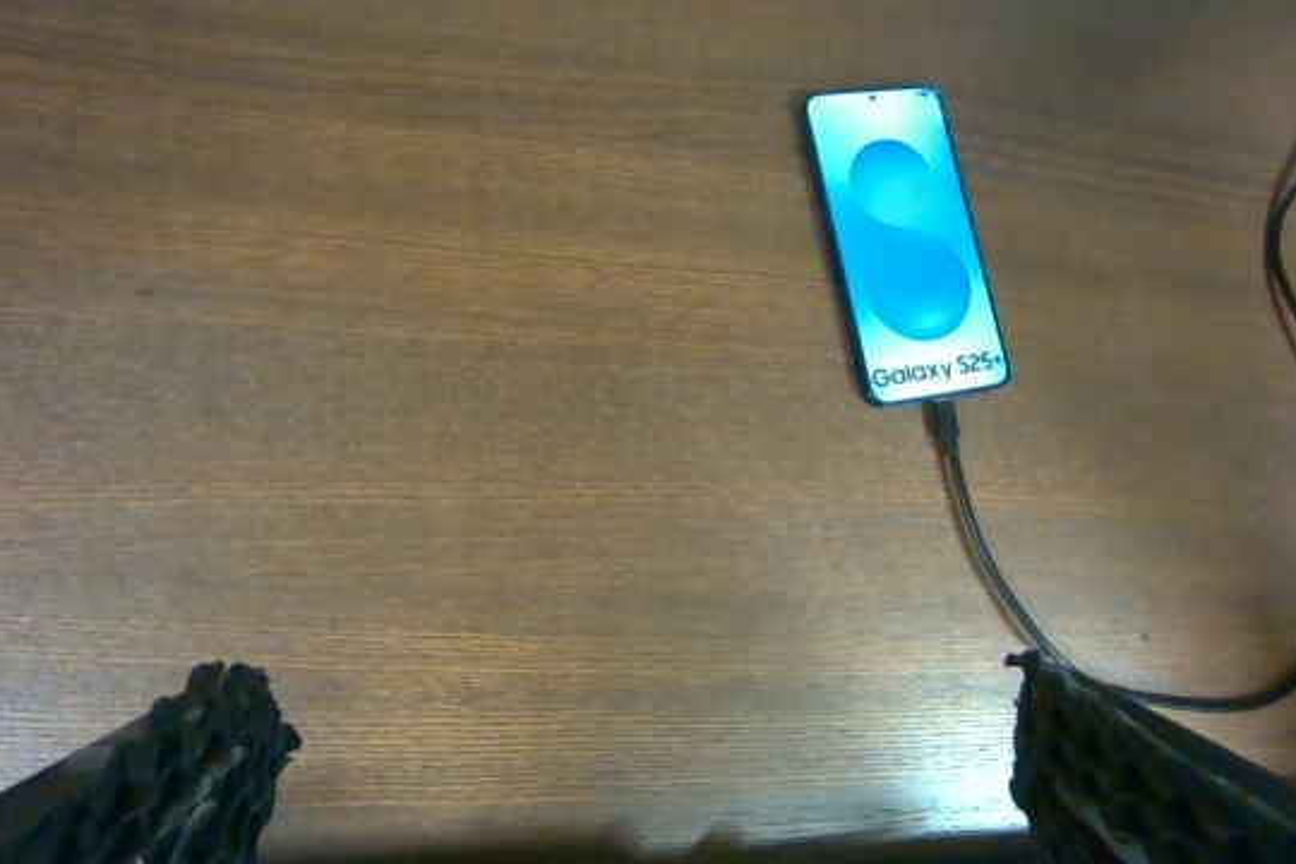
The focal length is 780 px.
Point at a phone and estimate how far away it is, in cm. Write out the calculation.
Position in the image: (910, 277)
Opposite edges: (867, 92), (941, 395)
Apparent span = sqrt((941 - 867)**2 + (395 - 92)**2) = 312 px
True span ~ 15.5 cm
Distance = focal length * true span / apparent span = 780 * 15.5 / 312 = 38.8 cm
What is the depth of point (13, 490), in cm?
29.0
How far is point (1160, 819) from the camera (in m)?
0.07
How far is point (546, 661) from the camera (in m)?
0.32
